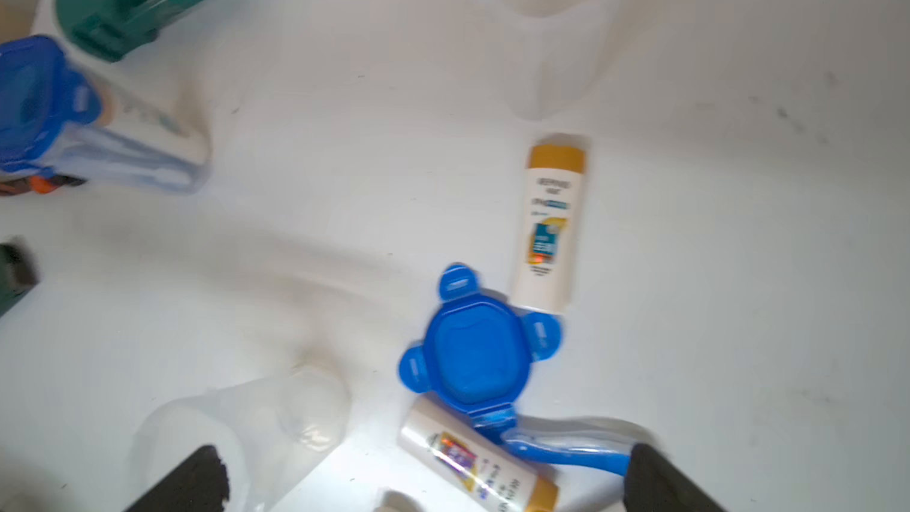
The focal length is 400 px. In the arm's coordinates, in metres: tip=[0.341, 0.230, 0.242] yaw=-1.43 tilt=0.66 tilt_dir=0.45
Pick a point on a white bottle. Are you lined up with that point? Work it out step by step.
White bottle: at (541, 282)
Going straight down, the gripper lands at: (485, 359)
Error right in the image ≈ 0.044 m
Error up in the image ≈ 0.056 m
Image right, in the arm's axes = (cos(yaw), sin(yaw)) = (cos(-1.43), sin(-1.43)) = (0.140, -0.990)
Image up, in the arm's axes = (-sin(yaw), cos(yaw)) = (0.990, 0.140)
Move = error right × image right + error up × image up = 0.044 × (0.140, -0.990) + 0.056 × (0.990, 0.140) = (0.062, -0.036) m
Goal = tip + move = (0.341, 0.230) + (0.062, -0.036) = (0.403, 0.194) m
Distance to move = √(0.062² + (-0.036)²) = 0.072 m
Lined up (within 0.02 m)? 0.072 ≥ 0.02, so no
